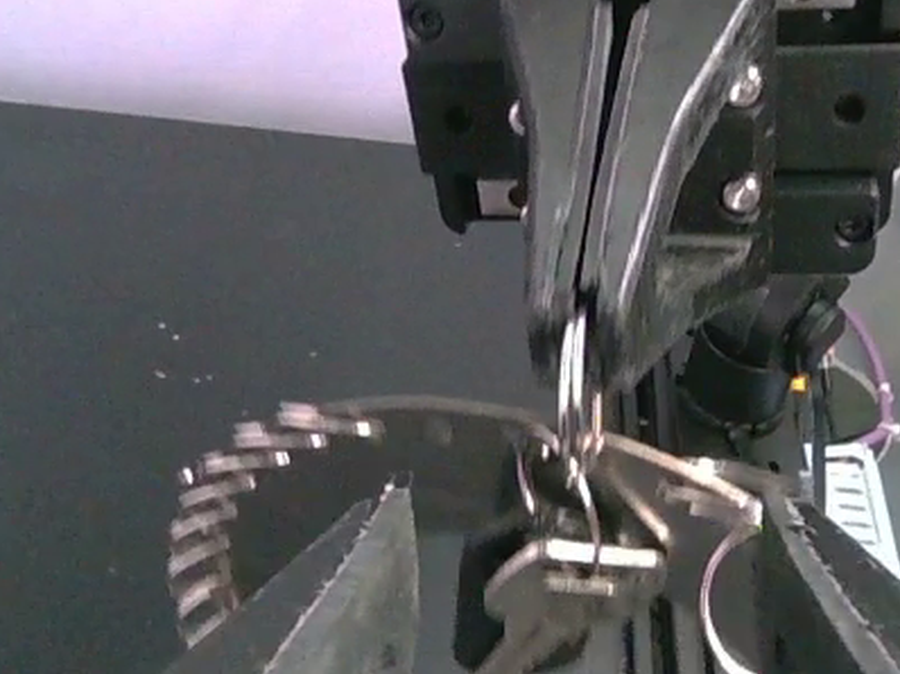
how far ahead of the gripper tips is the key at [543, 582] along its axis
About 0.9 cm, forward only.
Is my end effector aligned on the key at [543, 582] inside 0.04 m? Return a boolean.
true
